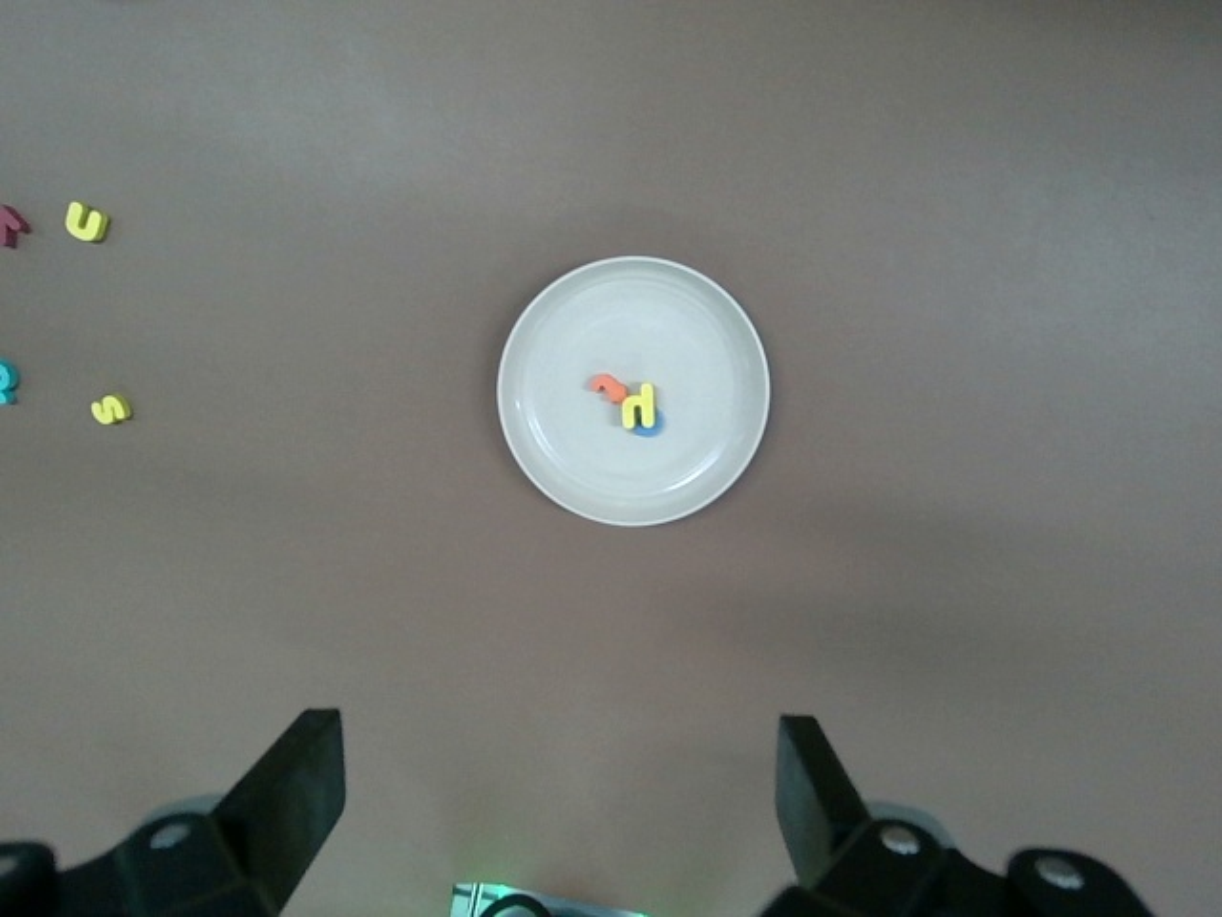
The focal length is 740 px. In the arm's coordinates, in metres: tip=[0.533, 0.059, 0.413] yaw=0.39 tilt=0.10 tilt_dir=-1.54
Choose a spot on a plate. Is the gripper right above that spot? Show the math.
Plate: pixel (634, 323)
Where the gripper would land: (615, 427)
Offset right in the picture ≈ 0.016 m
Offset up in the picture ≈ 0.078 m
Picture right, in the arm's axes = (cos(yaw), sin(yaw)) = (cos(0.39), sin(0.39)) = (0.925, 0.380)
Picture up, in the arm's axes = (-sin(yaw), cos(yaw)) = (-0.380, 0.925)
Move = offset right × picture right + offset up × picture up = 0.016 × (0.925, 0.380) + 0.078 × (-0.380, 0.925) = (-0.015, 0.078) m
Goal = tip + move = (0.533, 0.059) + (-0.015, 0.078) = (0.518, 0.137) m
Length of the move = √((-0.015)² + 0.078²) = 0.079 m
Lined up (within 0.02 m)? 0.079 ≥ 0.02, so no
